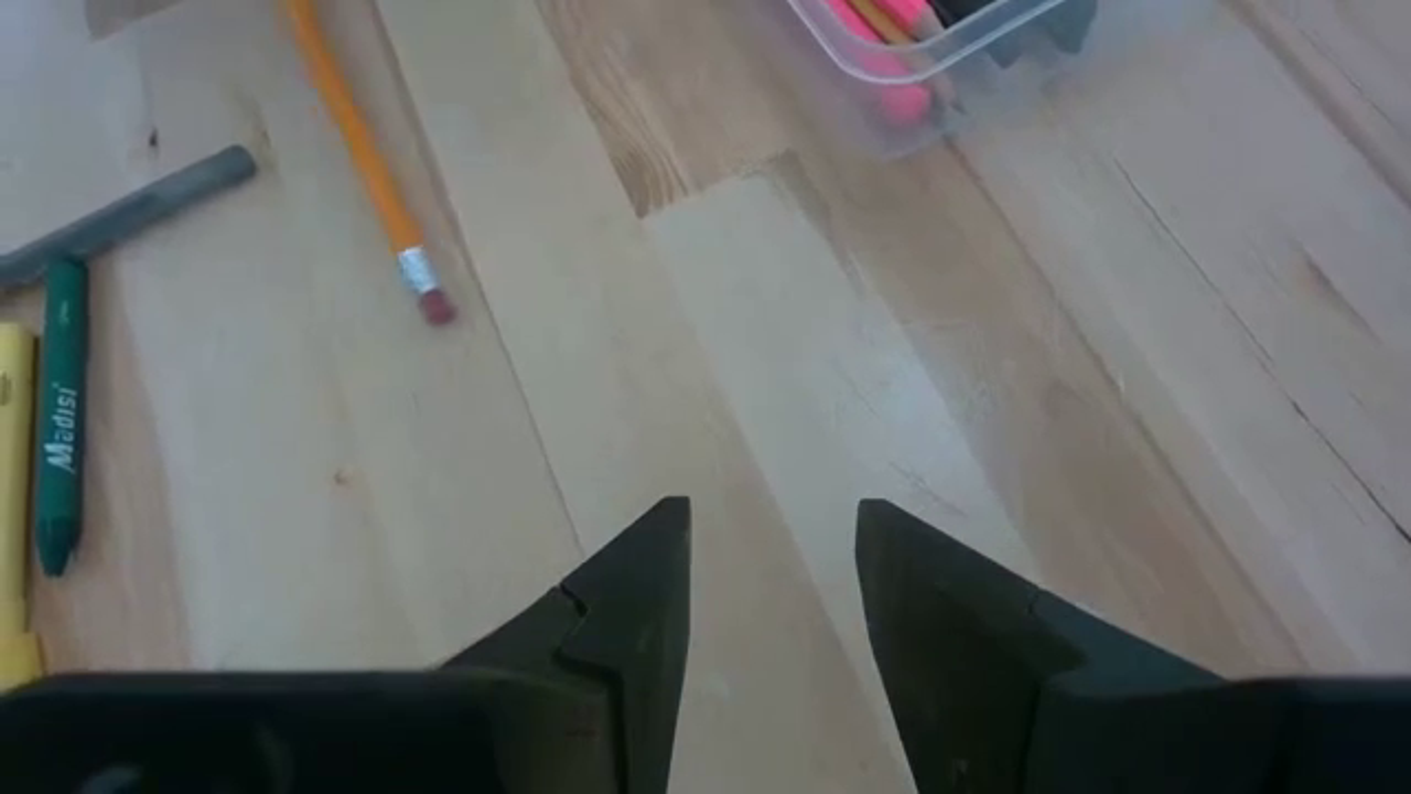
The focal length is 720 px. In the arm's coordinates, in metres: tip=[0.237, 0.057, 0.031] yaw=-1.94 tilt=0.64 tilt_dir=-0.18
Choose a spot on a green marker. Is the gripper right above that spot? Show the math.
Green marker: at (62, 409)
Where the gripper would land: (789, 548)
Gap right in the picture ≈ -0.188 m
Gap up in the picture ≈ 0.036 m
Picture right, in the arm's axes = (cos(yaw), sin(yaw)) = (cos(-1.94), sin(-1.94)) = (-0.361, -0.933)
Picture up, in the arm's axes = (-sin(yaw), cos(yaw)) = (0.933, -0.361)
Move = gap right * picture right + gap up * picture up = -0.188 * (-0.361, -0.933) + 0.036 * (0.933, -0.361) = (0.101, 0.162) m
Target = tip + move = (0.237, 0.057) + (0.101, 0.162) = (0.338, 0.219) m
Distance to move = sqrt(0.101^2 + 0.162^2) = 0.191 m
Lined up (within 0.02 m)? 0.191 >= 0.02, so no
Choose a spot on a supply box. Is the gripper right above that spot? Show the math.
Supply box: at (949, 45)
Where the gripper would land: (789, 548)
Gap right in the picture ≈ 0.040 m
Gap up in the picture ≈ 0.117 m
Picture right, in the arm's axes = (cos(yaw), sin(yaw)) = (cos(-1.94), sin(-1.94)) = (-0.361, -0.933)
Picture up, in the arm's axes = (-sin(yaw), cos(yaw)) = (0.933, -0.361)
Move = gap right * picture right + gap up * picture up = 0.040 * (-0.361, -0.933) + 0.117 * (0.933, -0.361) = (0.095, -0.080) m
Target = tip + move = (0.237, 0.057) + (0.095, -0.080) = (0.332, -0.023) m
Distance to move = sqrt(0.095^2 + (-0.080)^2) = 0.124 m
Lined up (within 0.02 m)? 0.124 >= 0.02, so no
